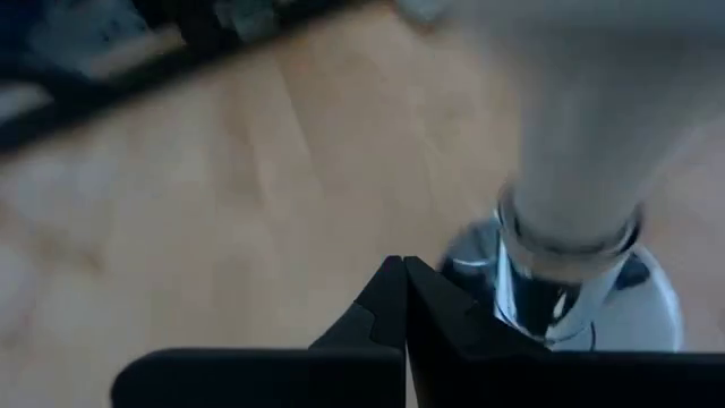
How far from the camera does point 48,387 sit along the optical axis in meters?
0.213

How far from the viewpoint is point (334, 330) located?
64 mm

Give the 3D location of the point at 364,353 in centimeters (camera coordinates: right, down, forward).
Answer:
(0.0, 1.4, 3.5)

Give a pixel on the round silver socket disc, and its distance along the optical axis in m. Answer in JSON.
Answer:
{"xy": [651, 312], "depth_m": 0.158}

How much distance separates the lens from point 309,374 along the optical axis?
0.035 metres

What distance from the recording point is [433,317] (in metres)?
0.070

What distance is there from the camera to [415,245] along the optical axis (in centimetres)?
21.1

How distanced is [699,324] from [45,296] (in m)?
0.383

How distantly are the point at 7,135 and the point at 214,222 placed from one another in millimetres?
347

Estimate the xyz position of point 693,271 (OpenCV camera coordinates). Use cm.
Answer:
(15.0, 3.0, 16.7)

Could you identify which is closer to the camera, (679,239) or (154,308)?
(679,239)

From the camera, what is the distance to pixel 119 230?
0.284m

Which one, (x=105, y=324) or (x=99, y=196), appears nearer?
(x=105, y=324)

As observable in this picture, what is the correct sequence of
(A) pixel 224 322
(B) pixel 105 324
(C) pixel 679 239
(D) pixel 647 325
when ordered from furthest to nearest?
(B) pixel 105 324 → (A) pixel 224 322 → (C) pixel 679 239 → (D) pixel 647 325

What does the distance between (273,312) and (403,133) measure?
153 millimetres

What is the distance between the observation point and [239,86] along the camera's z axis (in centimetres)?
37.7

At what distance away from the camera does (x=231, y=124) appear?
0.339 m

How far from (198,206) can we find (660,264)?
11.32 inches
